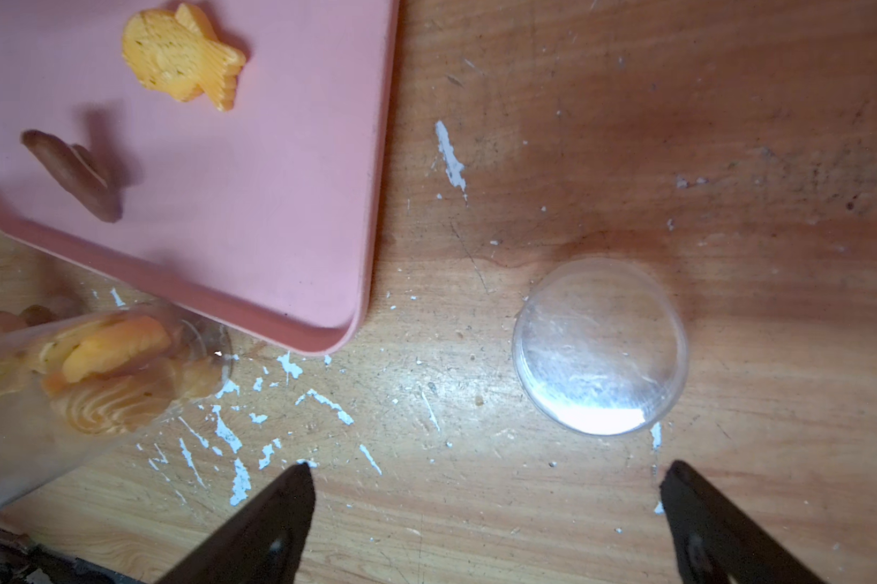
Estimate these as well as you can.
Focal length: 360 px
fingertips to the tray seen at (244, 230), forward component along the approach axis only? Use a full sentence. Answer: The axial distance from the jaws to the tray is 12.0 cm.
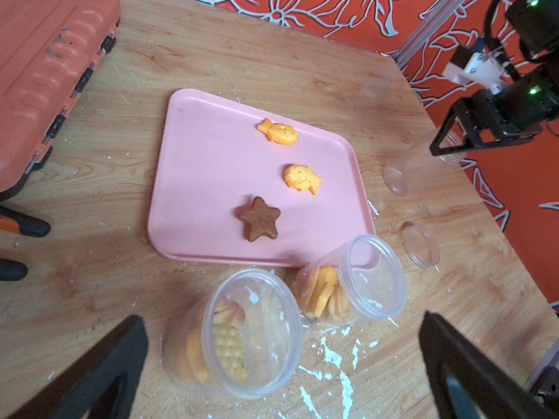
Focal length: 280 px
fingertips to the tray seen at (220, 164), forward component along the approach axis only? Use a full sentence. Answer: The axial distance from the jaws to the tray seen at (220, 164) is 26.5 cm.
